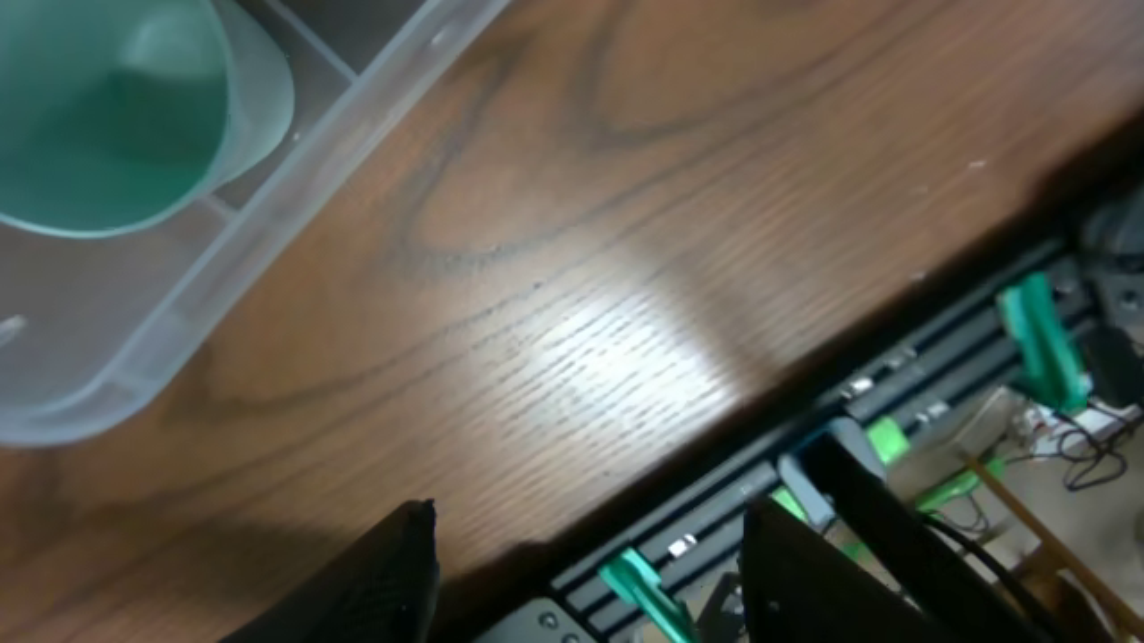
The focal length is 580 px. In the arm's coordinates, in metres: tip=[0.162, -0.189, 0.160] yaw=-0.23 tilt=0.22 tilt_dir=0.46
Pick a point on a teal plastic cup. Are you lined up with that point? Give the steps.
Teal plastic cup: at (149, 86)
Where the gripper would land: (508, 278)
Offset right in the image ≈ -0.129 m
Offset up in the image ≈ 0.077 m
Image right, in the arm's axes = (cos(yaw), sin(yaw)) = (cos(-0.23), sin(-0.23)) = (0.974, -0.228)
Image up, in the arm's axes = (-sin(yaw), cos(yaw)) = (0.228, 0.974)
Move = offset right · image right + offset up · image up = -0.129 · (0.974, -0.228) + 0.077 · (0.228, 0.974) = (-0.108, 0.104) m
Target = tip + move = (0.162, -0.189) + (-0.108, 0.104) = (0.054, -0.085) m
Distance to move = √((-0.108)² + 0.104²) = 0.150 m
Lined up (within 0.02 m)? 0.150 ≥ 0.02, so no
